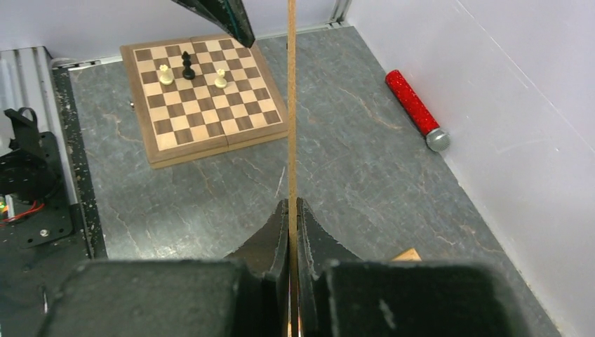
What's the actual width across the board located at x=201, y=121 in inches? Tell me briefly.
I'd say 11.2 inches.
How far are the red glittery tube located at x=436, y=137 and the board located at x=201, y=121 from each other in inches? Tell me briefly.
Somewhere around 19.9 inches.
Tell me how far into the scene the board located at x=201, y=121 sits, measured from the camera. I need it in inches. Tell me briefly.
I'd say 23.1 inches.
